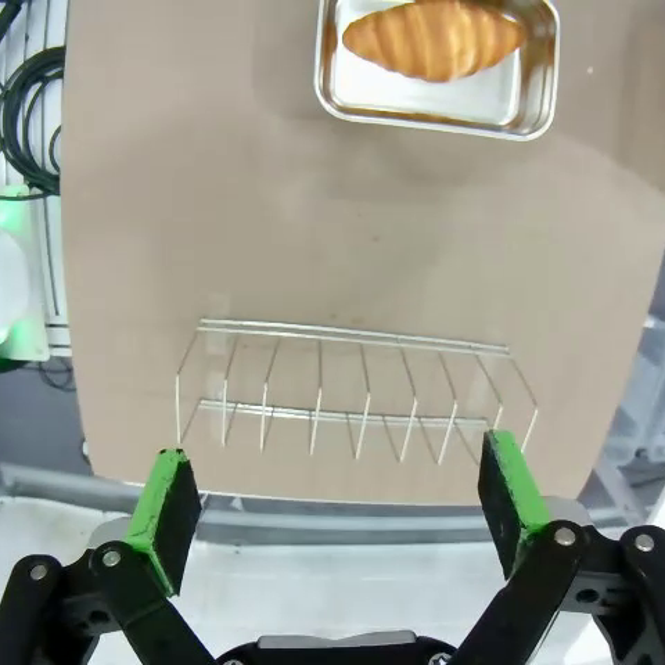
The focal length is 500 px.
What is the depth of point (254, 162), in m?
0.40
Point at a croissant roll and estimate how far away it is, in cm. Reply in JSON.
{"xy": [434, 40], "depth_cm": 33.0}
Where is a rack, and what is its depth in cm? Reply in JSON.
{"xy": [378, 388], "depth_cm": 49.7}
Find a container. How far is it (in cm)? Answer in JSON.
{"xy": [507, 100], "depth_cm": 39.0}
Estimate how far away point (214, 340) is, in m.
0.47
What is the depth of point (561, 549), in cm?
8.8
